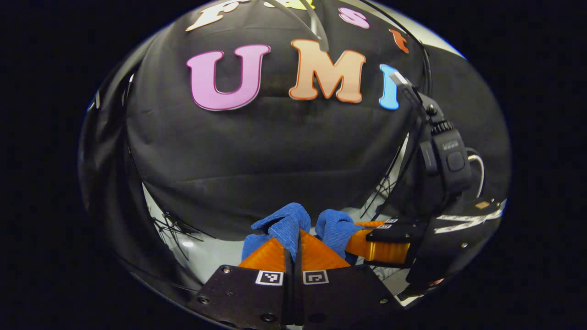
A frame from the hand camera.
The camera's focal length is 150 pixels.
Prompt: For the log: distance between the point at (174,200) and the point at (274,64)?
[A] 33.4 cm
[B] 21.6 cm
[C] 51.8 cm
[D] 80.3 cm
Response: D

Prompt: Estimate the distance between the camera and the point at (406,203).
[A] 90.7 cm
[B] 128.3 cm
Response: A

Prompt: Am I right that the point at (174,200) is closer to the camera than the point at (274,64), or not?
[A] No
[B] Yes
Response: A

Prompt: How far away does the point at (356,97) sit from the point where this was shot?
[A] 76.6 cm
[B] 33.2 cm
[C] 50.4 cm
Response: C

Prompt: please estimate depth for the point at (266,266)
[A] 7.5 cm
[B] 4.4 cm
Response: A

